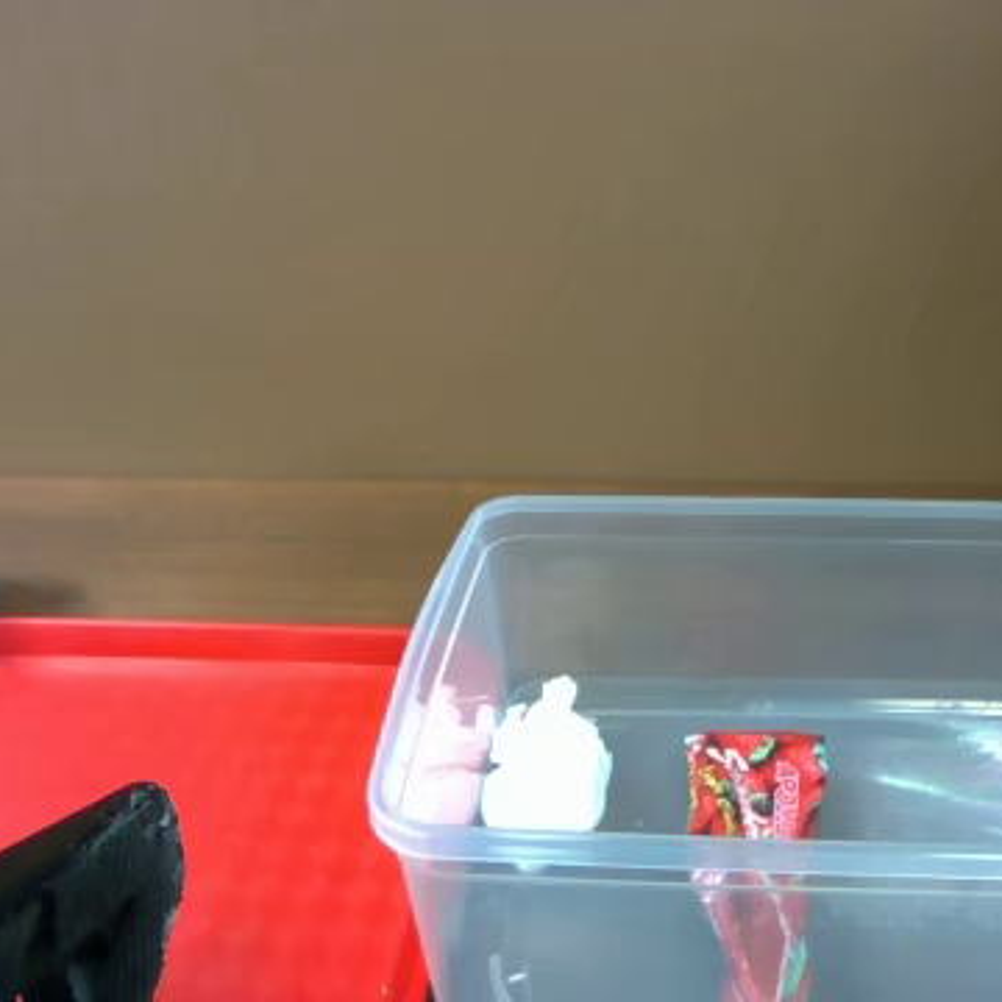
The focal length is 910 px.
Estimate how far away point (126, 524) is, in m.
0.58
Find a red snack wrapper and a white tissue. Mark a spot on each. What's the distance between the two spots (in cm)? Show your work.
Red snack wrapper: at (752, 766), depth ≈ 35.4 cm
White tissue: at (549, 752), depth ≈ 33.1 cm
Difference in the image plane ≈ 7.9 cm
Depth difference = 35.4 - 33.1 = 2.3 cm
Distance = √(difference in the image plane² + depth difference²) = √(7.9² + 2.3²) = 8.2 cm
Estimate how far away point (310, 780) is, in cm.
36.5
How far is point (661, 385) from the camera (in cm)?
61.0
